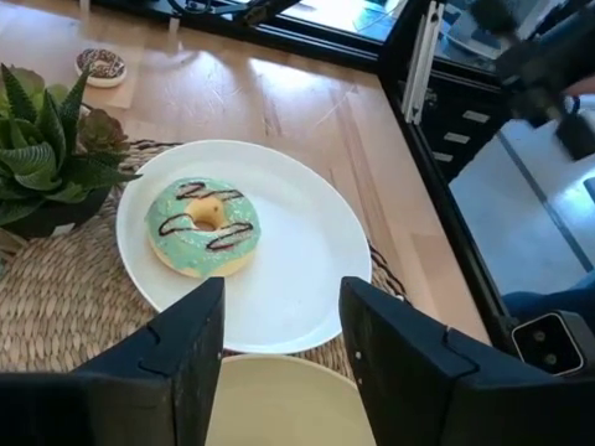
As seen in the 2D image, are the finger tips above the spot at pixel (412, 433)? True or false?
True

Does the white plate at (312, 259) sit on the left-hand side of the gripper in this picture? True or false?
False

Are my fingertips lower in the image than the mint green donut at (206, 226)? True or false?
True

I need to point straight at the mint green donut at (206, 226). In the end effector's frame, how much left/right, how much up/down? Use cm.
Left: 4.0 cm, then down: 4.5 cm

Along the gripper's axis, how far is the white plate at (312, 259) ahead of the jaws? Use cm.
20.8 cm

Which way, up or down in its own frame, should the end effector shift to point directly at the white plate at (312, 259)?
Down

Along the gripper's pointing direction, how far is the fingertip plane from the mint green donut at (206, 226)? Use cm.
18.3 cm

